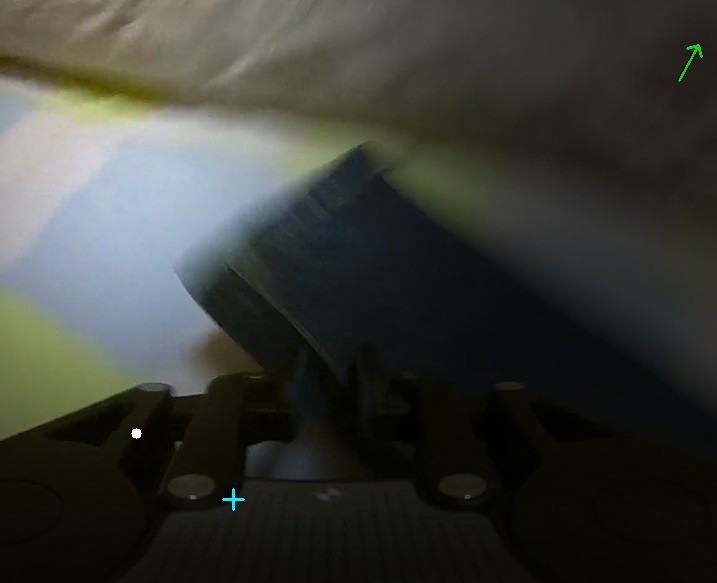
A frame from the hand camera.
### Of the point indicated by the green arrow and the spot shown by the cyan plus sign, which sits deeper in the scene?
point indicated by the green arrow

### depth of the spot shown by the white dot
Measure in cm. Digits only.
7.5

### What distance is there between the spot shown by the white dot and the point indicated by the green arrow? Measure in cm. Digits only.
39.0

